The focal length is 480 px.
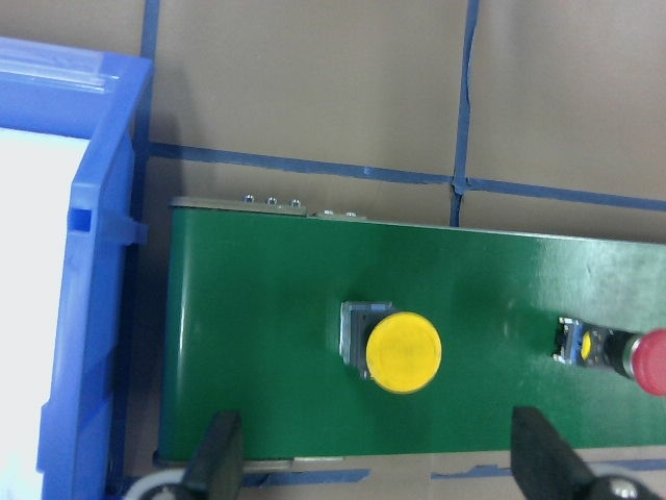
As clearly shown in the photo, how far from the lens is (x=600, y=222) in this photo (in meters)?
0.423

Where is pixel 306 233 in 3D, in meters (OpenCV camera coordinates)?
(-0.019, -0.009, 0.295)

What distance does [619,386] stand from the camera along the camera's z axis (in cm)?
34.1

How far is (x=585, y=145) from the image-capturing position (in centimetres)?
41.9

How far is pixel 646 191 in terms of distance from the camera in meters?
0.433

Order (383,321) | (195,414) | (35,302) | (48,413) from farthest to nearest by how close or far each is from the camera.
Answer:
(35,302) > (195,414) > (383,321) > (48,413)

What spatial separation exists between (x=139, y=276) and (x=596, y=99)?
405 millimetres

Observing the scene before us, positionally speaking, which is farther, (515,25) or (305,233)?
(515,25)

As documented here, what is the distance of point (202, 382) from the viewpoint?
0.919ft

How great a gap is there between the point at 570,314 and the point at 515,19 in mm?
249

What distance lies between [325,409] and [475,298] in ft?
0.395

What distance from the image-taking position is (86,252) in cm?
21.3

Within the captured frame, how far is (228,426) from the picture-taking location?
5.37 inches

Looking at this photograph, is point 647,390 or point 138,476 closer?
point 647,390

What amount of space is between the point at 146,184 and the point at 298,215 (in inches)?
4.79

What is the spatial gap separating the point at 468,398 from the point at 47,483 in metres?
0.238

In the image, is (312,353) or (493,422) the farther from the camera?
(493,422)

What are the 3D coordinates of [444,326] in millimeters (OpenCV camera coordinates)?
(70, 50, 313)

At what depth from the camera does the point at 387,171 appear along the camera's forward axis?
380 millimetres

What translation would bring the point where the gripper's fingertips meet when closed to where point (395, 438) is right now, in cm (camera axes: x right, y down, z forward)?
(2.5, 6.1, 14.3)

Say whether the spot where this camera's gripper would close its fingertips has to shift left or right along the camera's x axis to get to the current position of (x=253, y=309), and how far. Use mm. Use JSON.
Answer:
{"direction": "left", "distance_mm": 62}

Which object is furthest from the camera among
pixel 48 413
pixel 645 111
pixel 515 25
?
pixel 645 111

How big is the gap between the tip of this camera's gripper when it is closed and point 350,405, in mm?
143

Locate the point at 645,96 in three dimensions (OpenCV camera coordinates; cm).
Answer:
(27.9, -13.8, 43.3)

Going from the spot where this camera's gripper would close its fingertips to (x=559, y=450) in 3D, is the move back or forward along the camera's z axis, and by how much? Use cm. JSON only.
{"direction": "back", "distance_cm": 4.0}

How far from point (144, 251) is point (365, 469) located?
0.235 meters

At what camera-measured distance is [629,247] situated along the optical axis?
0.344m
